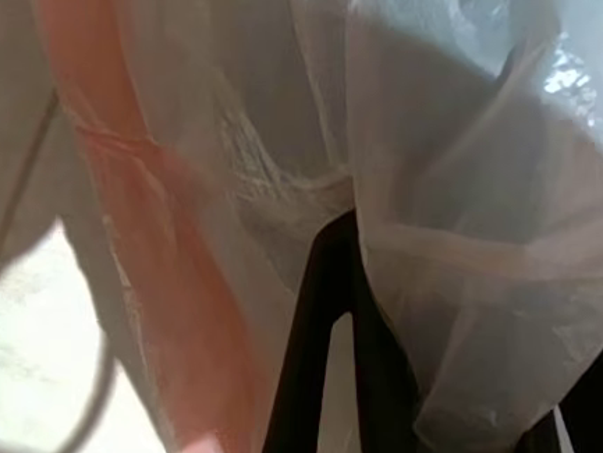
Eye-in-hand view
Judge whether the spot at <11, 372> lies more than 20 centimeters away from the camera. Answer yes or no.
yes

How far does the camera sit from the spot at <7, 269> (cm)? Digits only.
36

distance camera the spot at <28, 430>
Use cm. Digits only.
38

What distance is the spot at <34, 88> from the camera at (cm)? Digits only.
35

What's the range from the camera to the spot at <27, 371> (cm)? Digits only.
37

